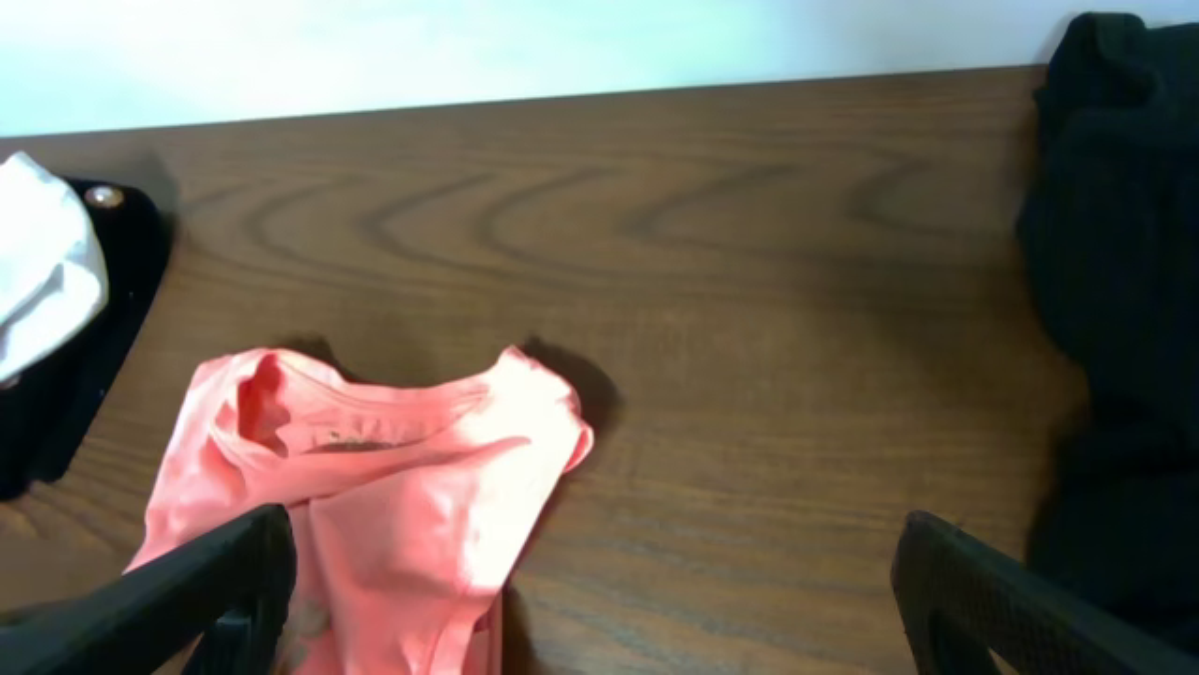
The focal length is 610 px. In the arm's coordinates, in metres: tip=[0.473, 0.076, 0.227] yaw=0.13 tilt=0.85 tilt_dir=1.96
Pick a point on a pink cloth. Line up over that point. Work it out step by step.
Pink cloth: at (409, 475)
Going straight down, the gripper lands at: (725, 575)
Error right in the image: about -0.167 m
Error up in the image: about 0.050 m
Image right, in the arm's axes = (cos(yaw), sin(yaw)) = (cos(0.13), sin(0.13)) = (0.992, 0.130)
Image up, in the arm's axes = (-sin(yaw), cos(yaw)) = (-0.130, 0.992)
Move = error right * image right + error up * image up = -0.167 * (0.992, 0.130) + 0.050 * (-0.130, 0.992) = (-0.172, 0.028) m
Target = tip + move = (0.473, 0.076) + (-0.172, 0.028) = (0.301, 0.104) m
Distance to move = sqrt((-0.172)^2 + 0.028^2) = 0.174 m
Lined up before moving (within 0.02 m)? 0.174 >= 0.02, so no
